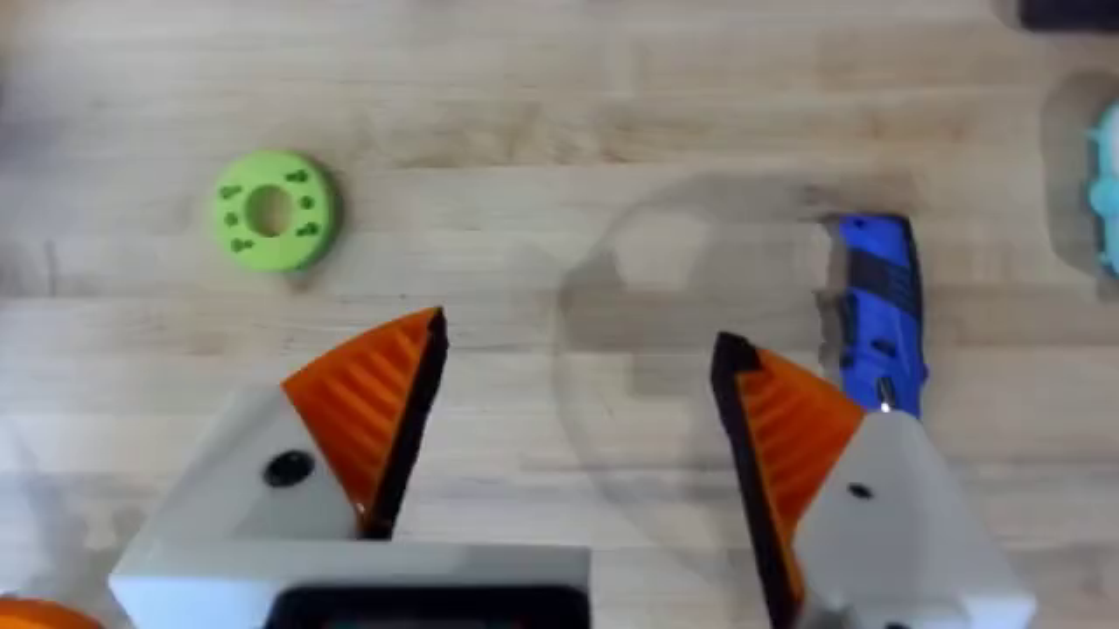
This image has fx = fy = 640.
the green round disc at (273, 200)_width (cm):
9
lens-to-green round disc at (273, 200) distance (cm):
47
